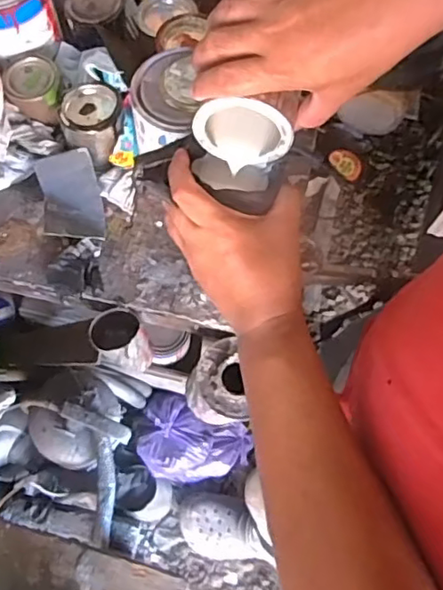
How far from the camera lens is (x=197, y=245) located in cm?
45.1

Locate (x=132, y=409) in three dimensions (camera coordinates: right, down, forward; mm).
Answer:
(-191, 234, 1196)

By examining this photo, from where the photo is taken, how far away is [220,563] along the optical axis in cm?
131.7

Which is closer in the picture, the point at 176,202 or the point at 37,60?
the point at 176,202

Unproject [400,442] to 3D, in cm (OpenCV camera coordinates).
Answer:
(10.5, 8.8, 37.5)

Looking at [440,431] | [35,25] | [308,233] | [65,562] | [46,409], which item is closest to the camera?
[440,431]

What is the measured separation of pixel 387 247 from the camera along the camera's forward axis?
5.334 ft

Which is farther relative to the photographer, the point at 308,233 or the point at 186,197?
the point at 308,233

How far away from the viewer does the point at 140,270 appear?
2.051 ft

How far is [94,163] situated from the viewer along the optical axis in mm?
641

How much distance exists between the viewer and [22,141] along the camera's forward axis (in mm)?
624

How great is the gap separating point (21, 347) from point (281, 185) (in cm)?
73.2

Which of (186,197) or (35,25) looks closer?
(186,197)

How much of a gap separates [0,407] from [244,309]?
0.62 meters

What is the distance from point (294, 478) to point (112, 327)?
390mm

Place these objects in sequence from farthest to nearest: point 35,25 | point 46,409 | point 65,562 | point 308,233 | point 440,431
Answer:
point 308,233, point 46,409, point 35,25, point 65,562, point 440,431

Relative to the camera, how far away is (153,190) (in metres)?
0.44

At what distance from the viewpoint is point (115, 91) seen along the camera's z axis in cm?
62.2

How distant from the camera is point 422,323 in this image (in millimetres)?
384

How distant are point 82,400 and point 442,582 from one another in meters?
0.64

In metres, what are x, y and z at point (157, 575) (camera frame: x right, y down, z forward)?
(-0.051, 0.207, 0.442)

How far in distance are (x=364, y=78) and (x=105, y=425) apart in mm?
639

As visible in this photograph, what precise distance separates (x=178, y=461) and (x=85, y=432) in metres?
0.31
